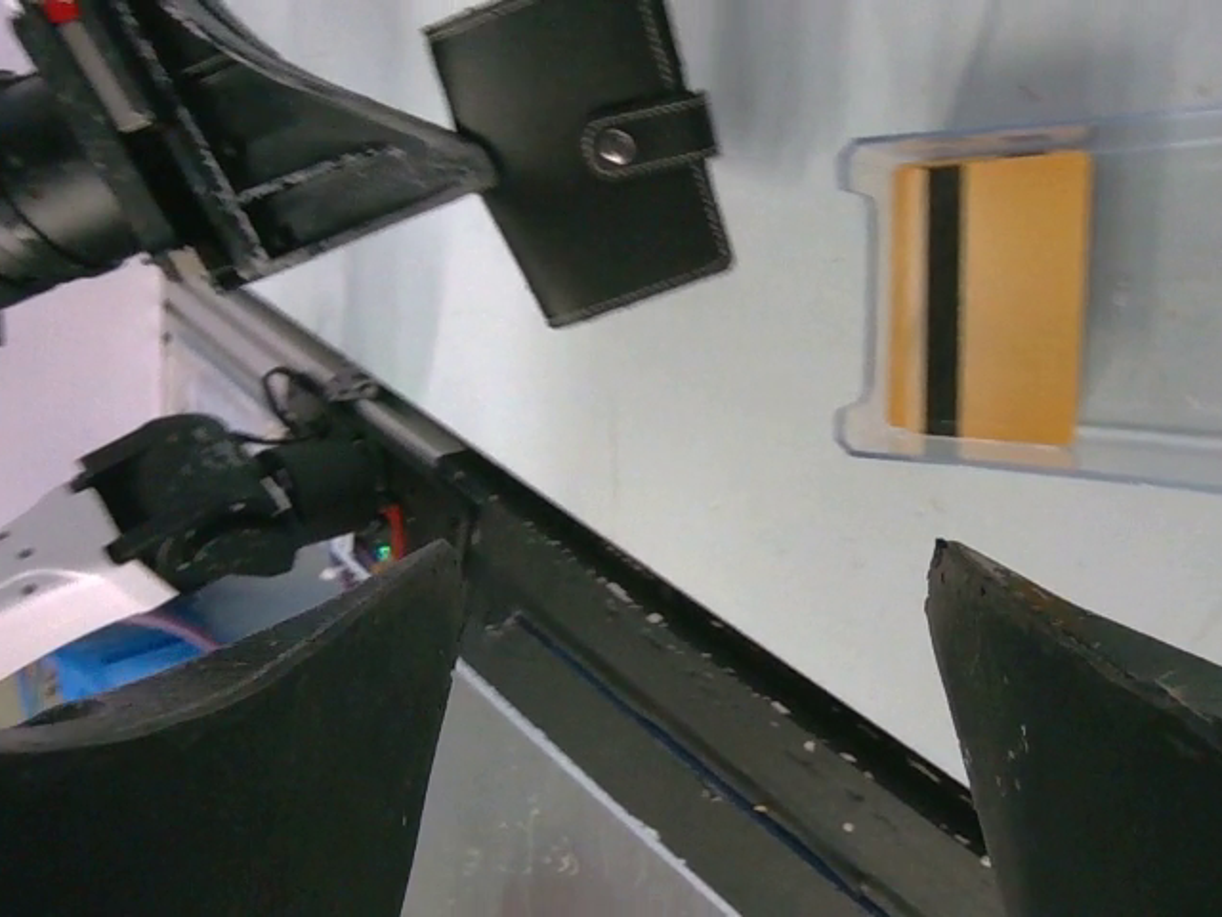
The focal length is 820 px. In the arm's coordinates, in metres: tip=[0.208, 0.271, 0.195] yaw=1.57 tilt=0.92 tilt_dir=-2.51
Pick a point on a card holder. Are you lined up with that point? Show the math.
Card holder: pixel (585, 115)
Going straight down, the gripper lands at: (979, 447)
Error right in the image ≈ -0.116 m
Error up in the image ≈ 0.106 m
Image right, in the arm's axes = (cos(yaw), sin(yaw)) = (cos(1.57), sin(1.57)) = (0.001, 1.000)
Image up, in the arm's axes = (-sin(yaw), cos(yaw)) = (-1.000, 0.001)
Move = error right · image right + error up · image up = -0.116 · (0.001, 1.000) + 0.106 · (-1.000, 0.001) = (-0.106, -0.116) m
Goal = tip + move = (0.208, 0.271) + (-0.106, -0.116) = (0.102, 0.155) m
Distance to move = √((-0.106)² + (-0.116)²) = 0.157 m
Lined up (within 0.02 m)? 0.157 ≥ 0.02, so no
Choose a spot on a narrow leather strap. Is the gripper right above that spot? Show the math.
Narrow leather strap: pixel (652, 138)
Going straight down, the gripper lands at: (979, 447)
Error right in the image ≈ -0.102 m
Error up in the image ≈ 0.100 m
Image right, in the arm's axes = (cos(yaw), sin(yaw)) = (cos(1.57), sin(1.57)) = (0.001, 1.000)
Image up, in the arm's axes = (-sin(yaw), cos(yaw)) = (-1.000, 0.001)
Move = error right · image right + error up · image up = -0.102 · (0.001, 1.000) + 0.100 · (-1.000, 0.001) = (-0.100, -0.102) m
Goal = tip + move = (0.208, 0.271) + (-0.100, -0.102) = (0.108, 0.169) m
Distance to move = √((-0.100)² + (-0.102)²) = 0.143 m
Lined up (within 0.02 m)? 0.143 ≥ 0.02, so no
